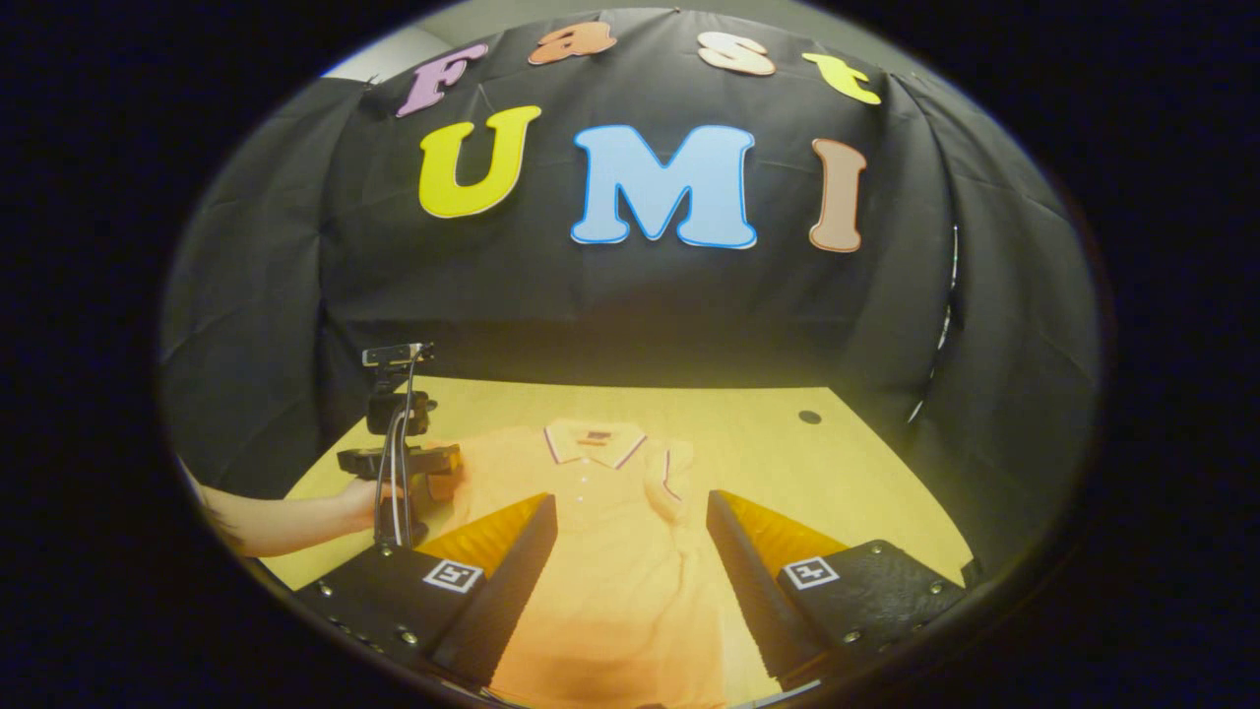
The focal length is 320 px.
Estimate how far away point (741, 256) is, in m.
0.556
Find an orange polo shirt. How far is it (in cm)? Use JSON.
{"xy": [610, 466], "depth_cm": 46.1}
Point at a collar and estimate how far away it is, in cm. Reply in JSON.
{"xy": [579, 439], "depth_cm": 51.6}
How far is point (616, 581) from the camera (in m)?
0.275
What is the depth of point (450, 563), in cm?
6.7
